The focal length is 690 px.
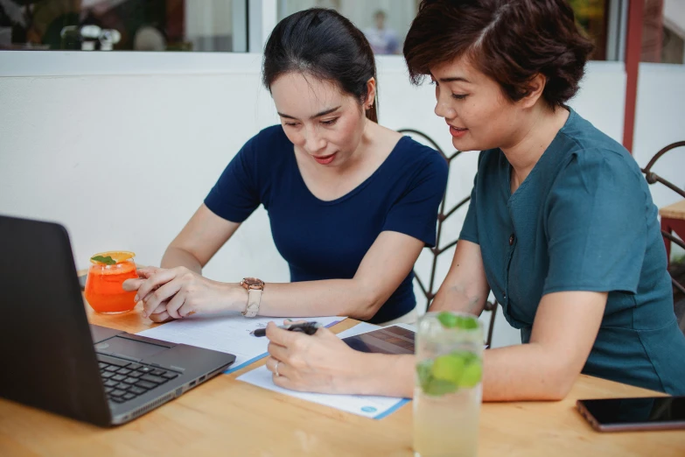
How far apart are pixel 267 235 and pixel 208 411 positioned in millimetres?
1408

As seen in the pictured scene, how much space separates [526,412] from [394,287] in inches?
23.7

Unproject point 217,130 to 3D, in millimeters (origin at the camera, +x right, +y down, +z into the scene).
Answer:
(-379, -295, 2084)

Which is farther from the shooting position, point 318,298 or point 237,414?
point 318,298

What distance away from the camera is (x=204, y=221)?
173 cm

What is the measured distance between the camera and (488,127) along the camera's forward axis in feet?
3.91

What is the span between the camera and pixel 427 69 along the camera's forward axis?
3.95 ft

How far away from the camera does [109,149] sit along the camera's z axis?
1813mm

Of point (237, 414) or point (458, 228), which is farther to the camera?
point (458, 228)

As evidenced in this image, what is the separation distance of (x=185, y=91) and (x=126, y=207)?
38cm

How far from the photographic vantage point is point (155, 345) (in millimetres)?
1138

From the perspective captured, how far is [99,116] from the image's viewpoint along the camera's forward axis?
178 cm

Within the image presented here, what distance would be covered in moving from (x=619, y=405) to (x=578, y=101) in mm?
2992

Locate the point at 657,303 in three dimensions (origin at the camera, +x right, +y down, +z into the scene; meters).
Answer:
(0.55, 0.13, 1.21)

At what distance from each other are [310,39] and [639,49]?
327 centimetres

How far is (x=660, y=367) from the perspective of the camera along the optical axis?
1202 millimetres

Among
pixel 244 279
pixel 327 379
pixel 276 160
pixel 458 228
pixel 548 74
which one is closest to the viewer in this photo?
pixel 327 379

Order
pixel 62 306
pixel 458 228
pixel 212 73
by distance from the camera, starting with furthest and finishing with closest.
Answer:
pixel 458 228, pixel 212 73, pixel 62 306

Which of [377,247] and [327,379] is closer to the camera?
[327,379]

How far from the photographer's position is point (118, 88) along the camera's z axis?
1.81 metres

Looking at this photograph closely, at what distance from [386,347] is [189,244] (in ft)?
2.42

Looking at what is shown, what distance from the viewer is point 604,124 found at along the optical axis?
155 inches

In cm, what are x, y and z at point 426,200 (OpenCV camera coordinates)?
(19, -6, 157)
